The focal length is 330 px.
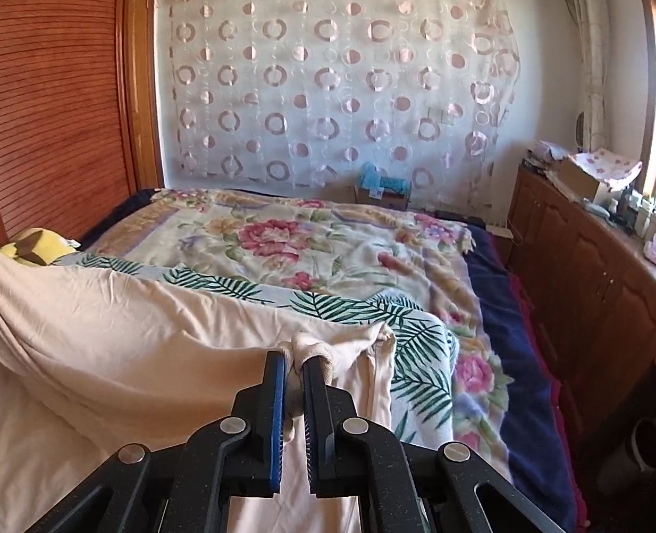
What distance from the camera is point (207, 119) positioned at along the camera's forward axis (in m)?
1.973

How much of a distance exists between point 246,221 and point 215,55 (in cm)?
134.0

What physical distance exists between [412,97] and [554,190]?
96.8 centimetres

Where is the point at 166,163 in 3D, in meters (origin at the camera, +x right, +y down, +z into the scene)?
(-1.188, -0.786, 2.167)

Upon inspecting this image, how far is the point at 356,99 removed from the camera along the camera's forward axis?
71.30 inches

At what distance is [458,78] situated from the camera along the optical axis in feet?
5.306

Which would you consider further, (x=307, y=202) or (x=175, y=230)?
(x=307, y=202)

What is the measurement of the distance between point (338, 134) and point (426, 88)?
629 mm

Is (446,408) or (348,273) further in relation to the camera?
(348,273)

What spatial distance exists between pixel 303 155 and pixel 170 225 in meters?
1.135

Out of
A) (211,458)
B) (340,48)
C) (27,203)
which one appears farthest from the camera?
(340,48)

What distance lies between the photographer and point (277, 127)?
76.89 inches

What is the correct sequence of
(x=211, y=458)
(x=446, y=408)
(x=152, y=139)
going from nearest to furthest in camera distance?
1. (x=211, y=458)
2. (x=446, y=408)
3. (x=152, y=139)

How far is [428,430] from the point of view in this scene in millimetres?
296

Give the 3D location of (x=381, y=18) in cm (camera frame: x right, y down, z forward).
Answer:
(35.8, -145.0, 151.9)

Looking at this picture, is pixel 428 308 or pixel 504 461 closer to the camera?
pixel 504 461

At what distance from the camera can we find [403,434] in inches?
11.50

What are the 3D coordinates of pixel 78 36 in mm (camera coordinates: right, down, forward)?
(-843, -842, 694)

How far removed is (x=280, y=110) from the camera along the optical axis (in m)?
1.897

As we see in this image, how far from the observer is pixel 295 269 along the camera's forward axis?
40.20 inches

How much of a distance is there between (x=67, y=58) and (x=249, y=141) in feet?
4.544

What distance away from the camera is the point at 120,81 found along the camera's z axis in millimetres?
984

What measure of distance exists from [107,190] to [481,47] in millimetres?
2108
